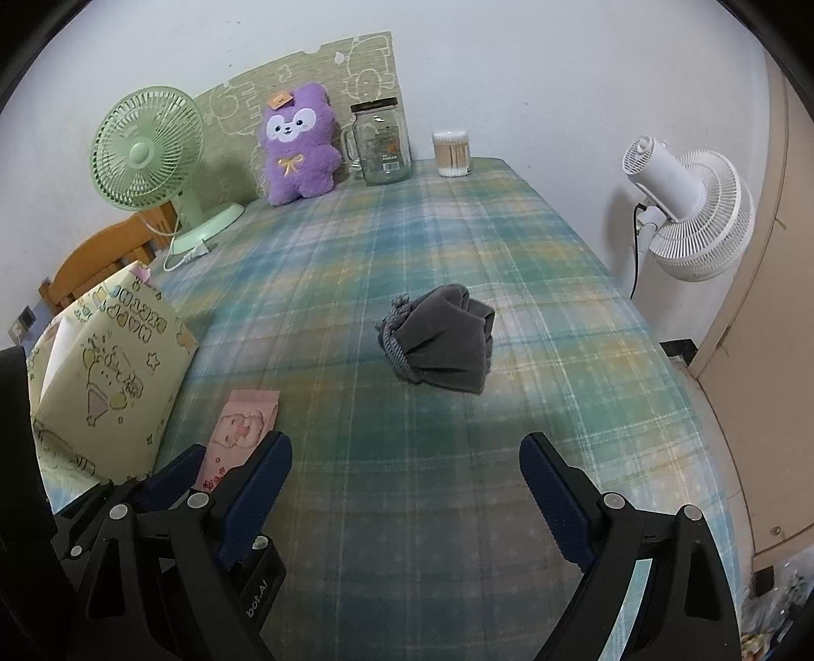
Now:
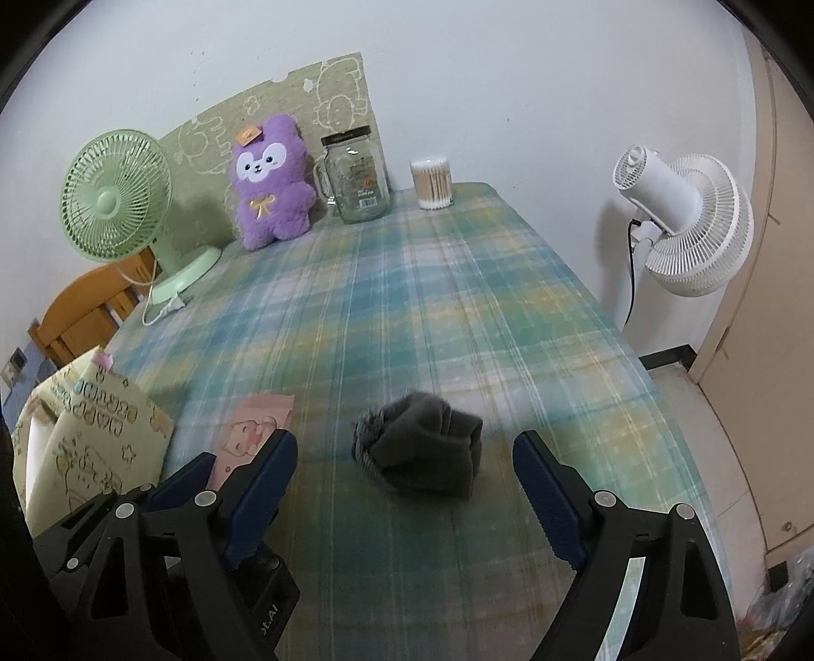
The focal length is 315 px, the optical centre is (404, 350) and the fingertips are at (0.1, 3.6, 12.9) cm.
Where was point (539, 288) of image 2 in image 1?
[545, 241]
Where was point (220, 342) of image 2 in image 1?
[247, 276]
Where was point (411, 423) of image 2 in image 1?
[437, 297]
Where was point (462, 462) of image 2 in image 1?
[478, 340]
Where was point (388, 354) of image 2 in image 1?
[409, 281]
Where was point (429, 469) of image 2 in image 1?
[449, 345]
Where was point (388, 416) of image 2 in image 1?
[414, 304]
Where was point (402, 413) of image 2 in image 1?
[428, 296]
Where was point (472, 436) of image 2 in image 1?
[486, 320]
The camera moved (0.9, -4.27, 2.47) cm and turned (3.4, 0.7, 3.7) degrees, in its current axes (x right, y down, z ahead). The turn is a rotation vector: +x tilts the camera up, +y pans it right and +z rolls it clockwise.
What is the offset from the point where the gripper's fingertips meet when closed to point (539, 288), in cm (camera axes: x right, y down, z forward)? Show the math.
Match in image 1: (545, 241)
Lens distortion: too large to triangulate
Depth ≈ 24.5 cm
Right of the camera ≈ 11.5 cm
Down from the camera ≈ -5.3 cm
Offset = (right, down, depth) − fingertips = (11.5, -5.3, 24.5) − (0.1, 3.6, 12.9) = (11.4, -8.9, 11.6) cm
Between the fingers? no
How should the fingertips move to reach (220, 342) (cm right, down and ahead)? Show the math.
Match in image 1: (247, 276)
Lens distortion: too large to triangulate
Depth ≈ 28.3 cm
Right of the camera ≈ -18.9 cm
Down from the camera ≈ -0.8 cm
Offset = (right, down, depth) − fingertips = (-18.9, -0.8, 28.3) − (0.1, 3.6, 12.9) = (-19.0, -4.4, 15.4) cm
Between the fingers? no
